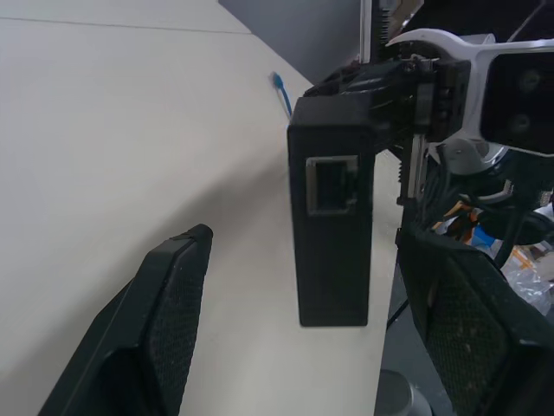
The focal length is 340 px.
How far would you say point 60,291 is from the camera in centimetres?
15.7

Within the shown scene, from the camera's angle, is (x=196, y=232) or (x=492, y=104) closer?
(x=196, y=232)

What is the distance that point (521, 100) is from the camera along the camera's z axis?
135 millimetres

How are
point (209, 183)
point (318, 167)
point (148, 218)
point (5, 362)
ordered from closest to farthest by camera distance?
point (318, 167) < point (5, 362) < point (148, 218) < point (209, 183)

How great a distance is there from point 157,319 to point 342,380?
0.20 meters

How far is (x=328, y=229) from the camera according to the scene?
8.6 cm

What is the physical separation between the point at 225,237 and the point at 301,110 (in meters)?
0.17

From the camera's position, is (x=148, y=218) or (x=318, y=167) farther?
(x=148, y=218)

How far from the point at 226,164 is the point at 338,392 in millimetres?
199

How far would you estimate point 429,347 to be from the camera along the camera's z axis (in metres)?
0.08

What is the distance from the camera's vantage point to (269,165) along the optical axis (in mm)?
348

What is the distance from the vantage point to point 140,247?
19.7 centimetres

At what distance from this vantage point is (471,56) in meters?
0.15

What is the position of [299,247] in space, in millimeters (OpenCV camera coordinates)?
(6, 10, 89)

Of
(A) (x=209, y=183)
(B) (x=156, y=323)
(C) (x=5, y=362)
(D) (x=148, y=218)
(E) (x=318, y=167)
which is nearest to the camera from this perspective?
(B) (x=156, y=323)

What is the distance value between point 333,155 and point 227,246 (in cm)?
17.1

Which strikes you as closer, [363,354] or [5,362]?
[5,362]

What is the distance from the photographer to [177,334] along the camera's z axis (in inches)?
2.80

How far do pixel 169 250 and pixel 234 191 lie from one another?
0.21 meters

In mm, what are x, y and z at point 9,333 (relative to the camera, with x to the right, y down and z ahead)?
(-108, 50, 136)

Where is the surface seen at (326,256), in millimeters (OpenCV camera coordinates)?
(13, 12, 89)

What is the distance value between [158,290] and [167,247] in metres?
0.02

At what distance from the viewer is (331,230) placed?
0.282 feet
